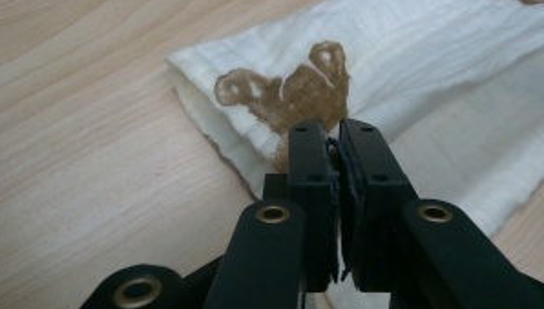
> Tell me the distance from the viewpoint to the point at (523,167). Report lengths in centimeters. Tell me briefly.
17.8 cm, roughly.
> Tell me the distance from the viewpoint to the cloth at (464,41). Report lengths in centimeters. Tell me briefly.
21.4 cm, roughly.
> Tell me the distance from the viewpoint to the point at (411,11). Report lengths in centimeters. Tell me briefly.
21.9 cm, roughly.
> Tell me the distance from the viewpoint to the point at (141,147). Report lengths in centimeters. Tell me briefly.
17.1 cm, roughly.
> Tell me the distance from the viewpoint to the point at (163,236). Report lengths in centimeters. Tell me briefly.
15.3 cm, roughly.
